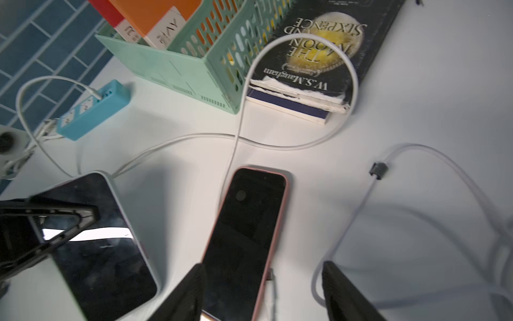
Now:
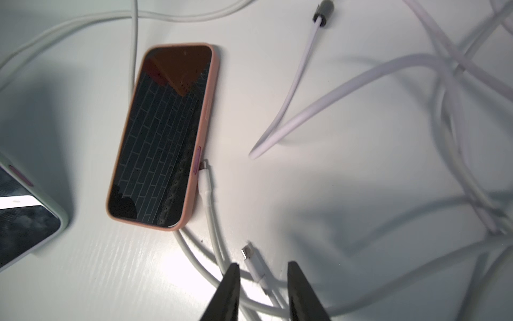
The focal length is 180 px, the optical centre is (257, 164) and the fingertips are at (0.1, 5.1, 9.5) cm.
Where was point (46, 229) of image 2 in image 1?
[147, 295]
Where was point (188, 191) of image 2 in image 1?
[258, 303]
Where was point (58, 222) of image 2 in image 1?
[156, 289]
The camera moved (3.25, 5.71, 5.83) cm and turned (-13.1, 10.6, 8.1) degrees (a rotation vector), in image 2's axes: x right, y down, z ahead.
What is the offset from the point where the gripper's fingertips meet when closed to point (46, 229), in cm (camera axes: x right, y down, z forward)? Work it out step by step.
Match in image 1: (147, 295)
Lens distortion: small
Corrected for the turn = (147, 295) rotated by (13.1, -10.6, -8.1) degrees = (133, 267)
Parallax in x = 133 - 46 = 87 px
Pixels from centre = 133 - 257 = -124 px
Depth = (focal length · move right - pixels from centre · move ahead) / parallax = (180 · 3.25 - (-124) · 5.83) / 87 = (585 - (-722.92)) / 87 = 1307.92 / 87 = 15.0 cm
Right of the camera ≈ -17.7 cm
Down from the camera ≈ 5.0 cm
From the fingertips = (right, down, depth) - fingertips = (-17.7, 5.0, 15.0) - (0.1, 5.1, 9.5) = (-17.8, -0.1, 5.5) cm
Between the fingers? no
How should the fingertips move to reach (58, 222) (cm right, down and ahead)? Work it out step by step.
Match in image 1: (156, 289)
Lens distortion: small
Corrected for the turn = (156, 289) rotated by (13.1, -10.6, -8.1) degrees = (141, 260)
Parallax in x = 141 - 58 = 83 px
Pixels from centre = 141 - 257 = -116 px
Depth = (focal length · move right - pixels from centre · move ahead) / parallax = (180 · 3.25 - (-116) · 5.83) / 83 = (585 - (-676.28)) / 83 = 1261.28 / 83 = 15.2 cm
Right of the camera ≈ -16.8 cm
Down from the camera ≈ 4.5 cm
From the fingertips = (right, down, depth) - fingertips = (-16.8, 4.5, 15.2) - (0.1, 5.1, 9.5) = (-16.9, -0.6, 5.7) cm
Between the fingers? no
